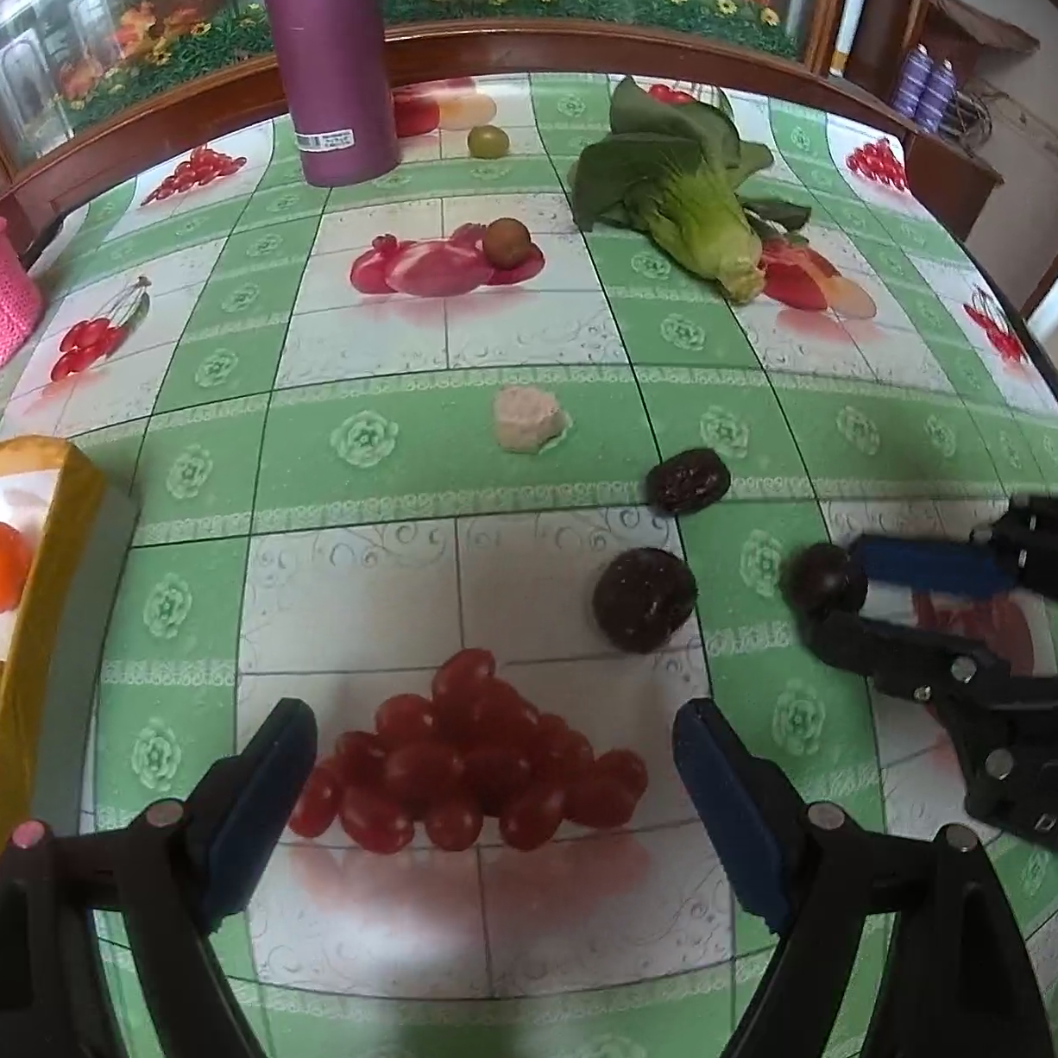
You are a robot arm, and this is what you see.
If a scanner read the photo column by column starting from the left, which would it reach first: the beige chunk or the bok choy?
the beige chunk
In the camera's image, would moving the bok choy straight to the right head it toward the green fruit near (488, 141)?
no
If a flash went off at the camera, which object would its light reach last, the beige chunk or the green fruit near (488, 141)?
the green fruit
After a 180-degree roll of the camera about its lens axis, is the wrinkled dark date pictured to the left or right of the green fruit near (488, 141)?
left
